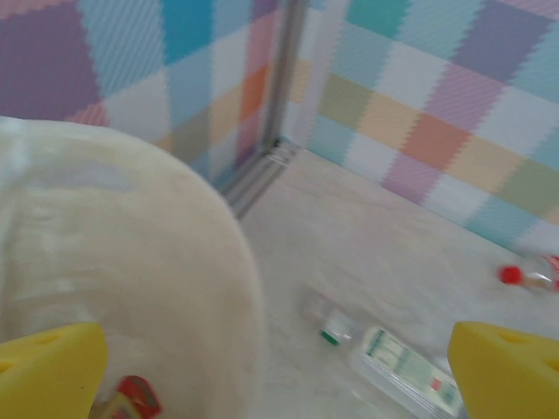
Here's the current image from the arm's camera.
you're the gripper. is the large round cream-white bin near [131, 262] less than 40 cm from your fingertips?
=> yes
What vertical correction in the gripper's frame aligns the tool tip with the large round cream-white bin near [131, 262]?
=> down 11.0 cm
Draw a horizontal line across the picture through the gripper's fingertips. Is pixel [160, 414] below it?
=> yes
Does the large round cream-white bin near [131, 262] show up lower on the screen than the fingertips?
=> no
